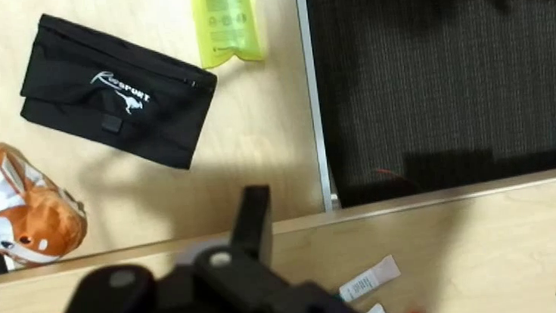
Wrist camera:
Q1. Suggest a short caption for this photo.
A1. Gripper above assorted small items

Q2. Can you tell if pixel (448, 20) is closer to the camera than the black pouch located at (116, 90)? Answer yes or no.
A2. no

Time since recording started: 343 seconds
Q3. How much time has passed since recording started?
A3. 343 seconds have passed since recording started.

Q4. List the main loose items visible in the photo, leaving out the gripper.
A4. Black pouch, yellow-green packet, orange-and-white animal item, small white tube

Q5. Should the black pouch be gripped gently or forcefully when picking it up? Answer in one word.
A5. Gently

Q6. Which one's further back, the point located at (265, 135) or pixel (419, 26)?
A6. pixel (419, 26)

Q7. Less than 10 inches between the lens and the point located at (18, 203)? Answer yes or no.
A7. no

